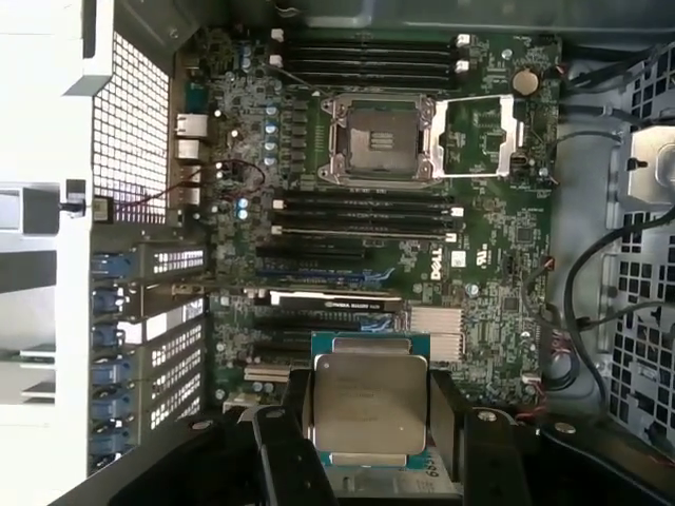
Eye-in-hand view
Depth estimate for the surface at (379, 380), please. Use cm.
15.6
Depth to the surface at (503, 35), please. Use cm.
33.9
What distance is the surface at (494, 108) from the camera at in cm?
34.1
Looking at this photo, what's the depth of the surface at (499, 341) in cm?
35.1
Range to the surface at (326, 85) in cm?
34.4
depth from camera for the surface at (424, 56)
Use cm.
33.9
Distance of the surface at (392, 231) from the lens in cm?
34.7
